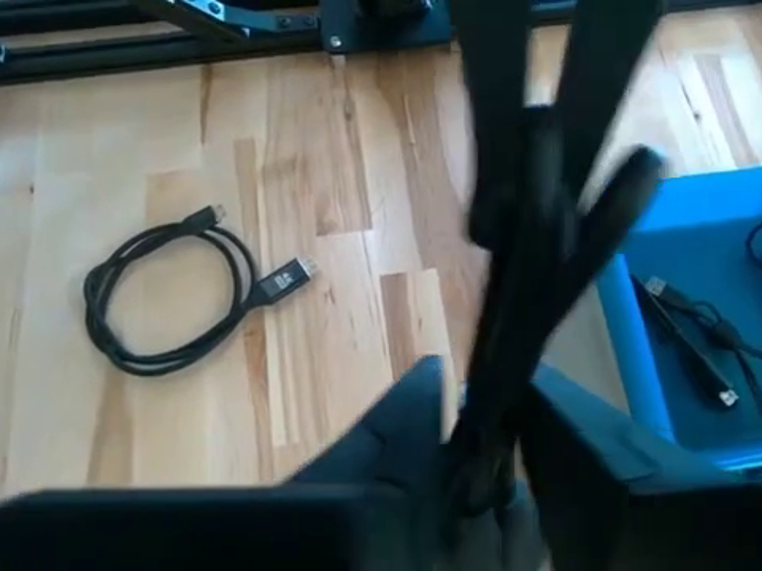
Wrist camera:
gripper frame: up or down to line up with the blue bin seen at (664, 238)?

You'd move down.

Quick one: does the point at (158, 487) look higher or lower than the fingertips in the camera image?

In the camera image, the point at (158, 487) appears lower than the fingertips.

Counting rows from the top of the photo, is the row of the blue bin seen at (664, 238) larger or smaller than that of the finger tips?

The row number is smaller for the blue bin seen at (664, 238).

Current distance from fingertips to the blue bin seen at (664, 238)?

It's 0.352 m.

